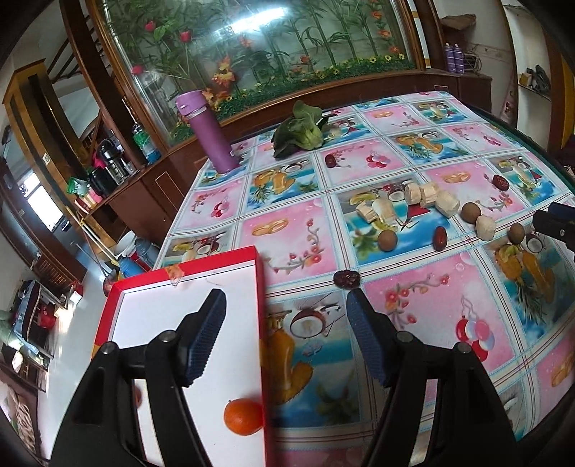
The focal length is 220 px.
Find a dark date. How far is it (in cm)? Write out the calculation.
Location: (346, 278)
Opposite edges: (332, 280), (360, 280)
Size in the image = 360 - 332 = 28 px
True size ≈ 2.6 cm
Distance = focal length · true size / size in the image = 220 · 2.6 / 28 = 20.4 cm
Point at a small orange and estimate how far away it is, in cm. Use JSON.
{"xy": [243, 417], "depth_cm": 11.9}
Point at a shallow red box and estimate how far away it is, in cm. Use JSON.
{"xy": [160, 311], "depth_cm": 24.7}
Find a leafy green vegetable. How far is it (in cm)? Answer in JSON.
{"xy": [300, 131], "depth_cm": 39.4}
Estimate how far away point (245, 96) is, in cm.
111.9
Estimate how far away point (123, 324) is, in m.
0.24
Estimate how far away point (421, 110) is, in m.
0.41
